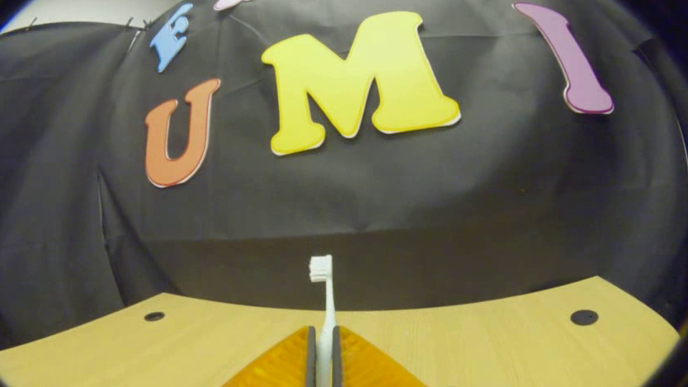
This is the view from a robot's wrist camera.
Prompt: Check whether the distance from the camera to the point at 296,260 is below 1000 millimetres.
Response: yes

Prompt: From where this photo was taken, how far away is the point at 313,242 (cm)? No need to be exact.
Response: 44 centimetres or so.

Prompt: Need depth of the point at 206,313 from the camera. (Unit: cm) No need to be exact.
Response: Roughly 45 centimetres.

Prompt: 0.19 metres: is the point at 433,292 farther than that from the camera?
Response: yes

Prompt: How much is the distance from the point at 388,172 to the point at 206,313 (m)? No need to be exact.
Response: Approximately 0.48 metres.

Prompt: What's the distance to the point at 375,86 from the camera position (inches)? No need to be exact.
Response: Looks like 17 inches.

